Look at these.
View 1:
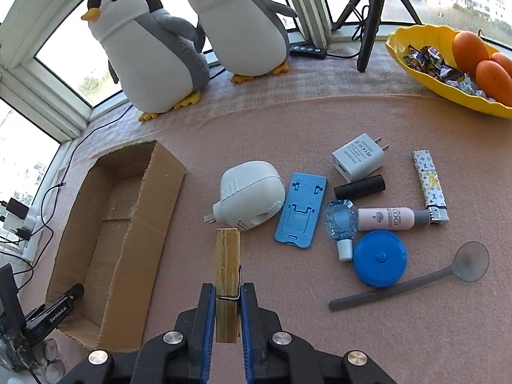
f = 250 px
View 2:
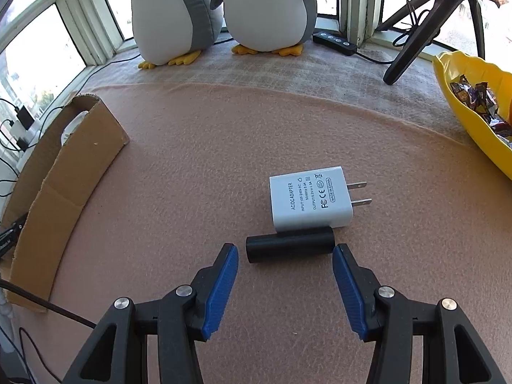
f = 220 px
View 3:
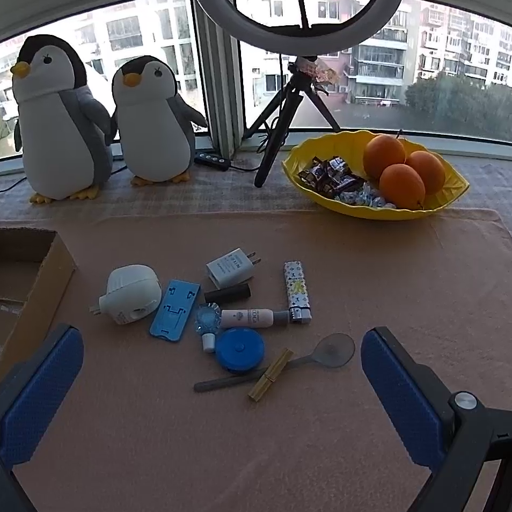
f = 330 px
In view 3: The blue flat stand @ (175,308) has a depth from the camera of thirty-seven centimetres.
